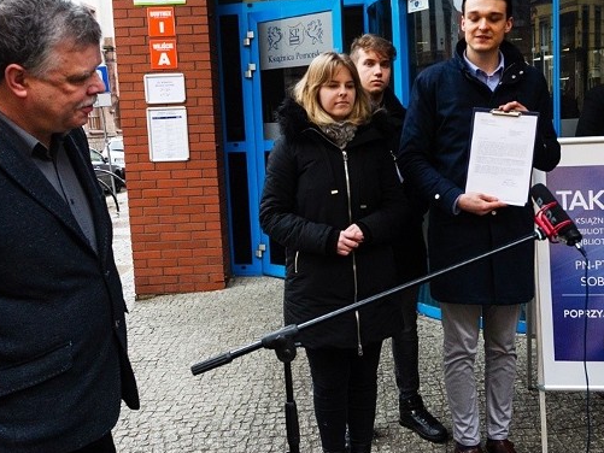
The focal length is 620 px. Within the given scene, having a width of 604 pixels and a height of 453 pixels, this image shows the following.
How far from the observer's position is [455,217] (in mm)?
2629

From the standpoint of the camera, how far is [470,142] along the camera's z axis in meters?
2.54

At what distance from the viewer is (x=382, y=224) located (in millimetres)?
2491

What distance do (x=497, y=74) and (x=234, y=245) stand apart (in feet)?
13.2

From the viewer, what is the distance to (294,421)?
181 centimetres

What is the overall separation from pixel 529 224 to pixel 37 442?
2.00m

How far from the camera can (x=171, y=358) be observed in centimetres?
457

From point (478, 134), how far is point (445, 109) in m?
0.22

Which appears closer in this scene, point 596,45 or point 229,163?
point 596,45

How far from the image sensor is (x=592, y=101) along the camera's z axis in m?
3.21

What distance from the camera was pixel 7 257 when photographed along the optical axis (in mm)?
1545

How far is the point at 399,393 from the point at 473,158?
1.58m

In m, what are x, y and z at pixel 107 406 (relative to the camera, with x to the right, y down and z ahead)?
(-0.53, 0.49, 1.81)

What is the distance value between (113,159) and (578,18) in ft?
63.6

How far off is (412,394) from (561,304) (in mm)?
926

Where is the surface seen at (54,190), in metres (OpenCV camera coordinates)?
(-0.63, -0.10, 1.67)

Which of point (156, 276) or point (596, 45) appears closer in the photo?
point (596, 45)

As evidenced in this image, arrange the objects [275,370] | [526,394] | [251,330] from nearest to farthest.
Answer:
[526,394], [275,370], [251,330]

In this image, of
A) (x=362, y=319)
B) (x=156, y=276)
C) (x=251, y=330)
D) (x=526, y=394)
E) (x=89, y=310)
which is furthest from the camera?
(x=156, y=276)

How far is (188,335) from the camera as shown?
4.94 meters

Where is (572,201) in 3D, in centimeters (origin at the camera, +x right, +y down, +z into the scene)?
(131, -12, 289)

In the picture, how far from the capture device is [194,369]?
5.40 ft

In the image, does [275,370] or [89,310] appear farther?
[275,370]
